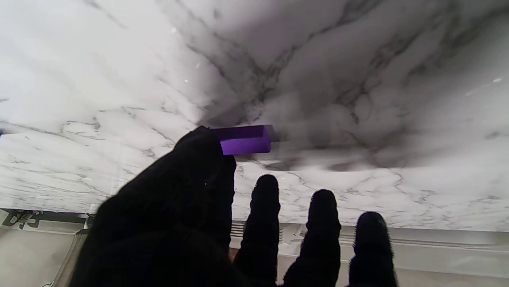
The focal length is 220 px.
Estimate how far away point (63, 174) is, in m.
0.233
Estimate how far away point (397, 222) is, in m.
0.365
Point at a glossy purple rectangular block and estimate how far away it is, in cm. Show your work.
Pixel: (244, 140)
Edge pixels: (242, 126), (244, 154)
Apparent size = √((244 - 242)² + (154 - 126)²) = 28 px
Actual size ≈ 1.5 cm
Depth = focal length · actual size / apparent size = 220 · 1.5 / 28 = 11.8 cm
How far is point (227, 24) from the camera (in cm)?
6.2
